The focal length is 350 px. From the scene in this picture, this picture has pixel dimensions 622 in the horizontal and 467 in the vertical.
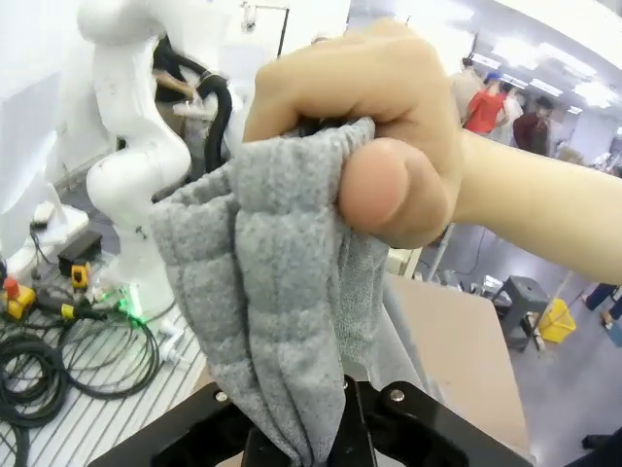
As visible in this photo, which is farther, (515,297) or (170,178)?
(515,297)

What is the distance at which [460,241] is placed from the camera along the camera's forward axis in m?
2.923

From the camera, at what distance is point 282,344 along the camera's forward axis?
7.0 cm

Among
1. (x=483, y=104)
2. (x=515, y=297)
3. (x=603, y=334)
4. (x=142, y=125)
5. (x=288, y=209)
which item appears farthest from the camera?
(x=483, y=104)

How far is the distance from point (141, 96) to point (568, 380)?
8.296ft

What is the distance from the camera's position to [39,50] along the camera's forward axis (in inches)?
70.09

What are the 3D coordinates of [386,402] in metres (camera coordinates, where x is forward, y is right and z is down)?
(0.089, 0.020, 0.044)

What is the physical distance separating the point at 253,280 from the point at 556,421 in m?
2.154

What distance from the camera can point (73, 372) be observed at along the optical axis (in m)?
0.570

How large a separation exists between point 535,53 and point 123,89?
16.099 ft

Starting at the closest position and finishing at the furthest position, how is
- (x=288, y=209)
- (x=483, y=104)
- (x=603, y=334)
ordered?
1. (x=288, y=209)
2. (x=603, y=334)
3. (x=483, y=104)

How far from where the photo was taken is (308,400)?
71 mm

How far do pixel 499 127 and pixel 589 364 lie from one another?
262.6 cm

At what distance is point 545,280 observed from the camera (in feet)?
8.636

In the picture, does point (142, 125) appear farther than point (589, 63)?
No

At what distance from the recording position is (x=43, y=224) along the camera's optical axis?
0.823 meters

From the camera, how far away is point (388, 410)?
3.42 inches

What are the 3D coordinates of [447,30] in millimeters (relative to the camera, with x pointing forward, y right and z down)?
(3420, 1603, -2506)

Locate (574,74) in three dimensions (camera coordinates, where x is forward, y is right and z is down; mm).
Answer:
(3452, 3614, -2313)

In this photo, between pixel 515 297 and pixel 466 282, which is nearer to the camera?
pixel 515 297

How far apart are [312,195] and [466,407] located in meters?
0.616

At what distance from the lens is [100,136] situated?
301.6 cm

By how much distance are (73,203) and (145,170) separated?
99.17 inches
